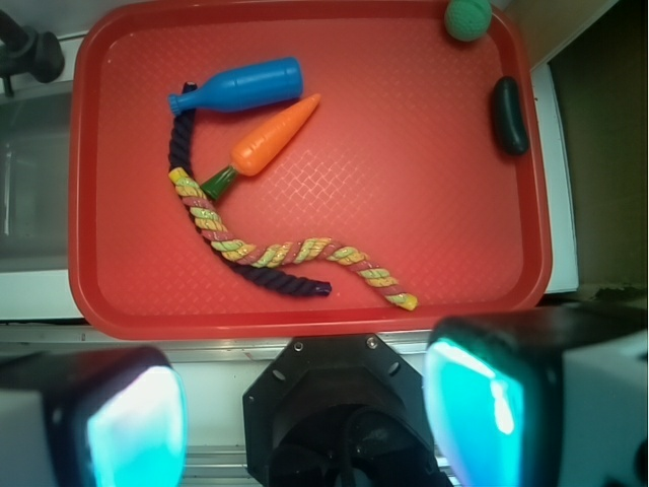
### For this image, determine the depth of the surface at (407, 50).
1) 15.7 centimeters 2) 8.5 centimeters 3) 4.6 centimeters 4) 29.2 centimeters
4) 29.2 centimeters

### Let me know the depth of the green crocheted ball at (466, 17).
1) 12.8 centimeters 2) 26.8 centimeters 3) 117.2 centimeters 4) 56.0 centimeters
2) 26.8 centimeters

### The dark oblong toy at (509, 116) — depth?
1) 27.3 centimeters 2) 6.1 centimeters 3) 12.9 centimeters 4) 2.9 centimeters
1) 27.3 centimeters

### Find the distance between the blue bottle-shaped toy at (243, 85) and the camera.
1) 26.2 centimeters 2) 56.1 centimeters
1) 26.2 centimeters

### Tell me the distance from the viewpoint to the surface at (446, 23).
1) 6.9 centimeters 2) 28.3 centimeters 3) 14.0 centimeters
2) 28.3 centimeters

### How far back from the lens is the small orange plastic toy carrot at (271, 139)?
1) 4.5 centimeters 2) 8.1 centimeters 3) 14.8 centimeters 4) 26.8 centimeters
4) 26.8 centimeters

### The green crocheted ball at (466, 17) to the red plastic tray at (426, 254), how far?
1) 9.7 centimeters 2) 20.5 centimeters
2) 20.5 centimeters

